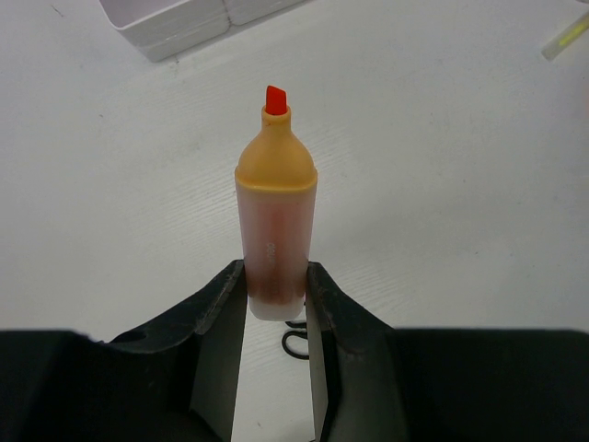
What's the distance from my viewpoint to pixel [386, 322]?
roughly 36.7cm

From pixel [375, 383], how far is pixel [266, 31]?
roughly 38.9cm

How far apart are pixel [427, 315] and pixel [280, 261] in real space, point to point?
roughly 29.4cm

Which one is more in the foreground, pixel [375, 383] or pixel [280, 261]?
pixel [375, 383]

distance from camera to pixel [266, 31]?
roughly 36.3cm

